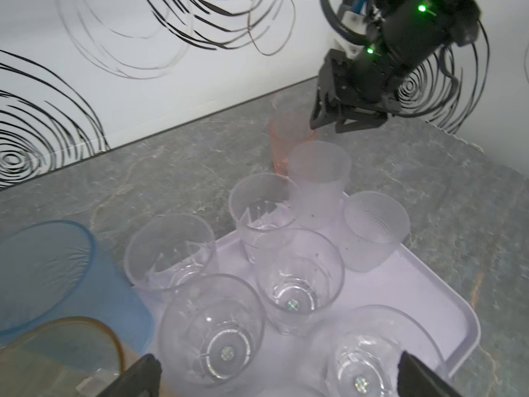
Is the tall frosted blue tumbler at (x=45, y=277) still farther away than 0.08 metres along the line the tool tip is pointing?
yes
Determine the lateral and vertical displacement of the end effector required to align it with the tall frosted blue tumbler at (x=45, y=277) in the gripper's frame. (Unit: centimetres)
19.3 centimetres left / 4.7 centimetres down
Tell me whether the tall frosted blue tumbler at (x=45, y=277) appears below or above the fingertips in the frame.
above
